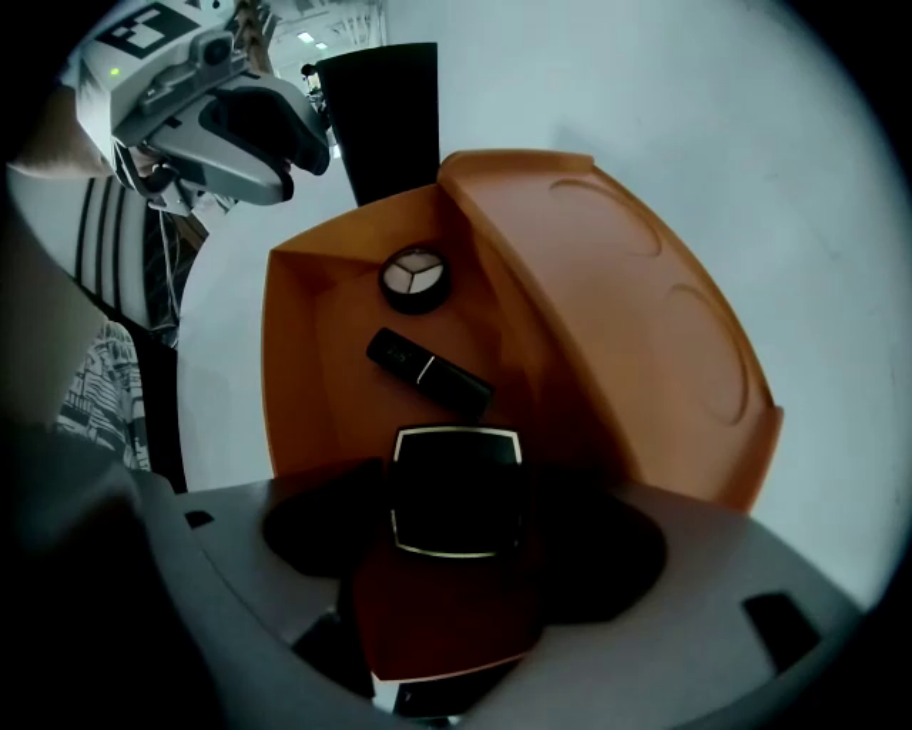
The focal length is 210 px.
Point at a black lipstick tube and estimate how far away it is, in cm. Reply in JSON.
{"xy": [429, 375], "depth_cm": 11.0}
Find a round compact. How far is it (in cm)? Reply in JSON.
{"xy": [416, 278], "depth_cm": 13.8}
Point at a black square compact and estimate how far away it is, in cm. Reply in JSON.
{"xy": [456, 492], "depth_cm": 9.4}
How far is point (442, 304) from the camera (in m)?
0.148
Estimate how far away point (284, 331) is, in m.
0.103
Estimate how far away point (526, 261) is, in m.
0.087
